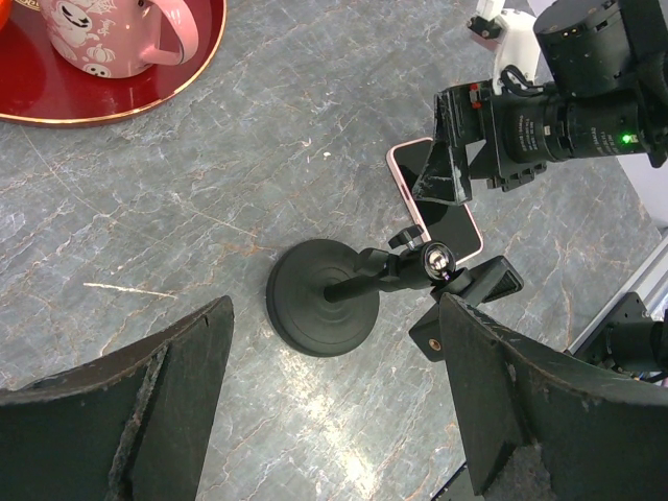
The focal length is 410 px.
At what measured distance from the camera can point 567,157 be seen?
0.326 metres

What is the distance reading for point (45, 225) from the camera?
1.032ft

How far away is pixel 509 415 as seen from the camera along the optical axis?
8.5 centimetres

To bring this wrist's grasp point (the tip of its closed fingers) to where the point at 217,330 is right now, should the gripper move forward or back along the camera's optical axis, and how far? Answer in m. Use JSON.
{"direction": "back", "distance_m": 0.018}

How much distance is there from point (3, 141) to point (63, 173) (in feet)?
0.151

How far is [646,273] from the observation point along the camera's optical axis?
24.89 inches

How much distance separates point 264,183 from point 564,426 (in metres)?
0.366

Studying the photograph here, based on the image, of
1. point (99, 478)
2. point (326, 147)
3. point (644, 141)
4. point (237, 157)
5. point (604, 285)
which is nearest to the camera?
point (99, 478)

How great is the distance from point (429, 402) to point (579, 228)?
362 mm

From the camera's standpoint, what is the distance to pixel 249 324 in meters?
0.363

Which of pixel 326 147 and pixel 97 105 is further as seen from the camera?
pixel 326 147

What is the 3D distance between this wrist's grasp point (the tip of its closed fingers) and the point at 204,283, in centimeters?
23.6

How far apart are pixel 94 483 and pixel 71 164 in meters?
0.337

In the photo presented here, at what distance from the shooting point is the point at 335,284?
1.200 ft

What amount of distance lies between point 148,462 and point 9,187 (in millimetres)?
324

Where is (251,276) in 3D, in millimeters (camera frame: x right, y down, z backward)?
(-81, 22, -373)

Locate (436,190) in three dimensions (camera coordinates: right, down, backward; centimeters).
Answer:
(9.5, -6.1, -40.4)

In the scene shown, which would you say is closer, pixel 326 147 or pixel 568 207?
pixel 326 147

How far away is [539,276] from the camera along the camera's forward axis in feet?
1.746

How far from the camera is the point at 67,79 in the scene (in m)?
0.340

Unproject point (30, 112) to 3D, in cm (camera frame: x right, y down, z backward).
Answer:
(-24.6, -11.1, -32.2)

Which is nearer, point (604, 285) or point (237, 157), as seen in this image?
point (237, 157)

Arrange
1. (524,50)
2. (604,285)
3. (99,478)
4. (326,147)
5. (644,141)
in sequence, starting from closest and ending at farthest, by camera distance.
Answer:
(99,478) < (644,141) < (524,50) < (326,147) < (604,285)

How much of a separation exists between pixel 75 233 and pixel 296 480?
274mm

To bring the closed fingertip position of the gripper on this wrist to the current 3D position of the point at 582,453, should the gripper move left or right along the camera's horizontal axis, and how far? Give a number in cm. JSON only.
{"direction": "right", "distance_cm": 3.8}

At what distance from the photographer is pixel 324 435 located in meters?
0.367

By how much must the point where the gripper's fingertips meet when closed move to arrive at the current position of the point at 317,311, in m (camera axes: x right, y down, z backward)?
(-0.019, 0.036, -0.223)
